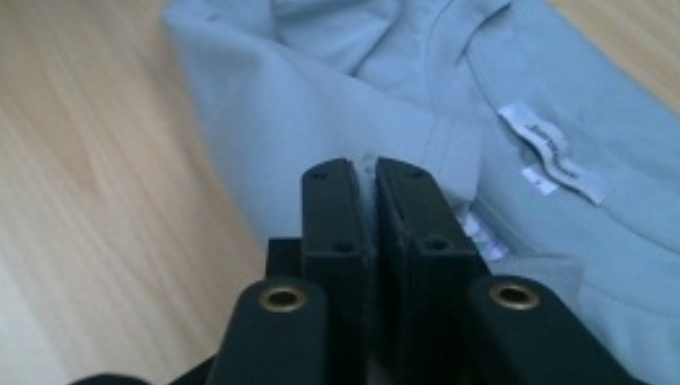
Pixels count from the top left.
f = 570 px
Seen from the camera, the shirt at <384, 61> lies at a depth of 22.9cm.
Comparing how far the point at <29, 256> and the point at <358, 355> are from the camera, the nearer is the point at <358, 355>.
The distance between the lens and the point at <381, 74> is 22.7cm.
The range from the camera to the point at <6, 261> is 19.1cm.
The depth of the point at <9, 141> is 21.3cm.
